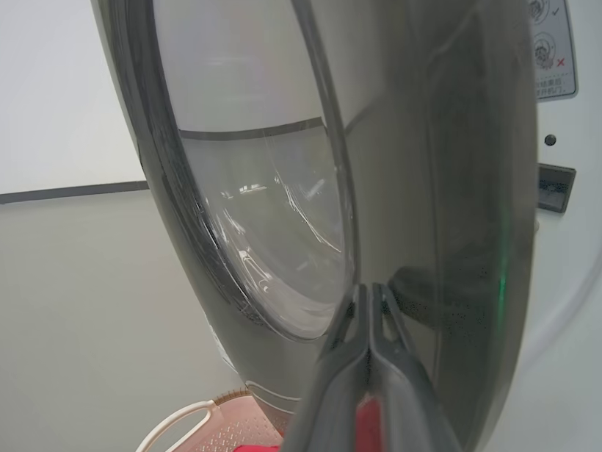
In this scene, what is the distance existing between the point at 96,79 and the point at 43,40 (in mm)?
196

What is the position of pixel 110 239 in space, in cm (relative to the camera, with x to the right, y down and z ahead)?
(-59.0, 4.3, 121.1)

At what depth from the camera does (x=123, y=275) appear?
998 millimetres

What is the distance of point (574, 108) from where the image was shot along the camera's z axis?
4.81 inches

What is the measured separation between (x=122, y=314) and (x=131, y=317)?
0.023 m

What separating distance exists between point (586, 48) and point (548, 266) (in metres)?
0.092

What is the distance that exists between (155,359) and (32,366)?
0.241 metres

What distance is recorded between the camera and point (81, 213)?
1.452m

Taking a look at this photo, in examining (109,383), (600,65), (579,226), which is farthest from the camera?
(109,383)

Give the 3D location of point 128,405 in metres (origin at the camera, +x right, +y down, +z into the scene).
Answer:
(-0.281, 0.295, 0.618)

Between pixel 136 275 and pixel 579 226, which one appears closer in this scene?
pixel 579 226

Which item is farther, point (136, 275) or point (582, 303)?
point (136, 275)

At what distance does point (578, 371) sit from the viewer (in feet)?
0.462

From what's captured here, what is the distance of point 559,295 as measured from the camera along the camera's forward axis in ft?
0.477

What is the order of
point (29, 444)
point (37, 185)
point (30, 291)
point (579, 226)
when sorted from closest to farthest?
point (579, 226)
point (29, 444)
point (30, 291)
point (37, 185)

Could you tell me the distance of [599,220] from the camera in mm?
122

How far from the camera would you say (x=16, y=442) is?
0.585 metres

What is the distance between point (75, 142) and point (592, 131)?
67.83 inches

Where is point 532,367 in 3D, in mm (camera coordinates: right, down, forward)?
(115, 71, 160)

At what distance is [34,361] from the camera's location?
29.42 inches

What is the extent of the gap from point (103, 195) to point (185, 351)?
1.155m

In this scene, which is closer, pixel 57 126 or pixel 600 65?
pixel 600 65

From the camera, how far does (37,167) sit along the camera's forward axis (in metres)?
1.555
